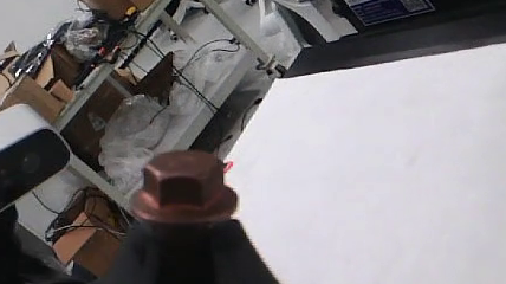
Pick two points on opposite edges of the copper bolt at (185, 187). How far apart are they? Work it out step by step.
Actual size ≈ 1.3 cm
Edges: (185, 152), (185, 221)
Size in pixels = 221 − 152 = 69 px
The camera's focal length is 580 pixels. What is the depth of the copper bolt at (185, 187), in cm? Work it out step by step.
Depth = focal length × actual size ÷ size in pixels = 580 × 1.3 ÷ 69 = 10.9 cm
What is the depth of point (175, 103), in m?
2.993
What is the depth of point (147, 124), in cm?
302.3
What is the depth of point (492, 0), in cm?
64.9
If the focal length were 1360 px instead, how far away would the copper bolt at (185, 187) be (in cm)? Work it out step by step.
Depth = focal length × actual size ÷ size in pixels = 1360 × 1.3 ÷ 69 = 25.6 cm
